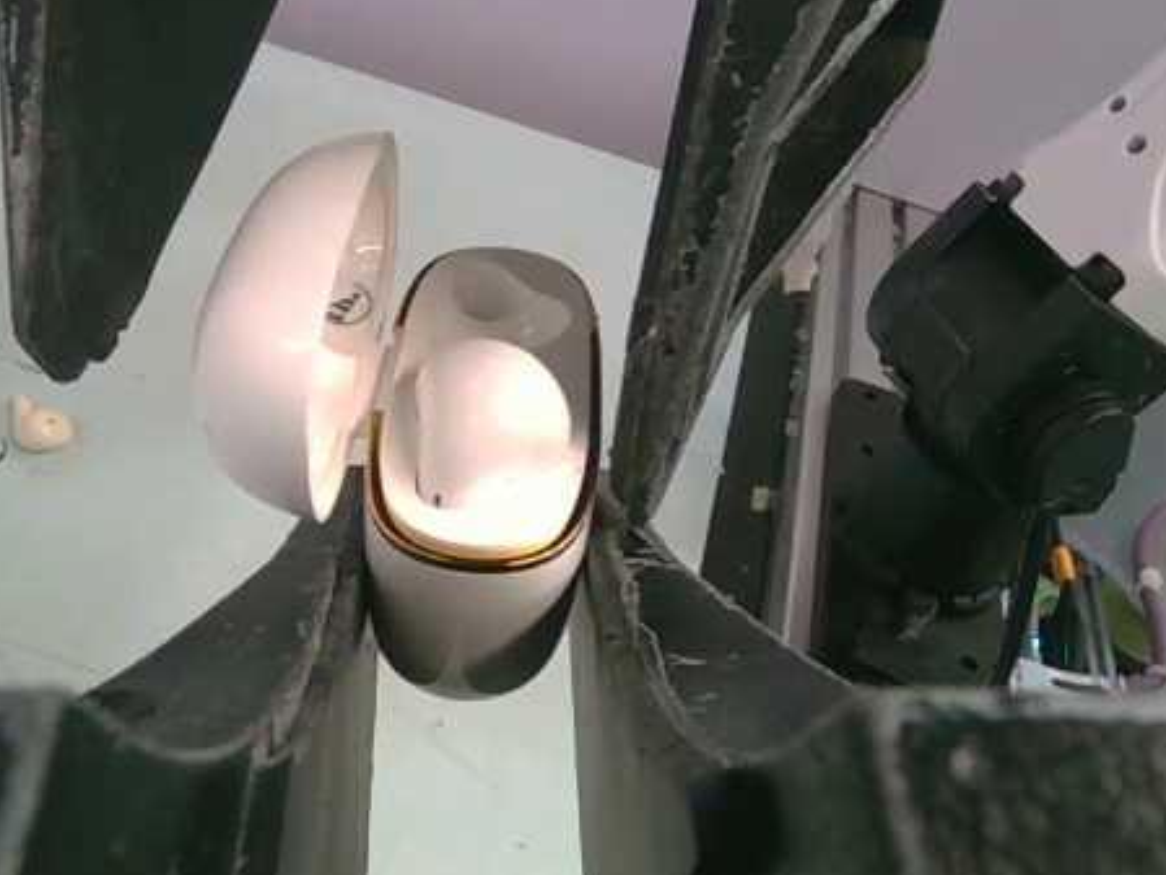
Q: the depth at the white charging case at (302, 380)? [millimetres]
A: 97 millimetres
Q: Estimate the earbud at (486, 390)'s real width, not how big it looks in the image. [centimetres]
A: 1.4 centimetres
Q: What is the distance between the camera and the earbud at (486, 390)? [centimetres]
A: 10.3 centimetres
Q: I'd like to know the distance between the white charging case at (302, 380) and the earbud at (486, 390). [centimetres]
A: 1.7 centimetres
